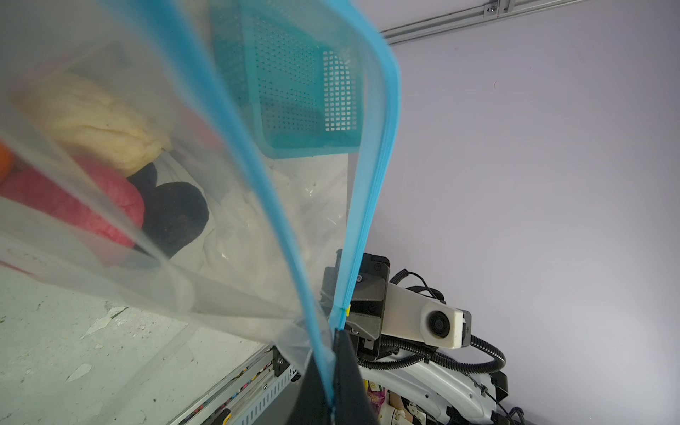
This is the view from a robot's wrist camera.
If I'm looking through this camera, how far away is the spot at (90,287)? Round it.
0.24 m.

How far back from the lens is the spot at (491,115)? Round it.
0.64 m.

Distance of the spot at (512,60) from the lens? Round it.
0.61 m.

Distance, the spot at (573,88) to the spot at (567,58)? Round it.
0.07 m.

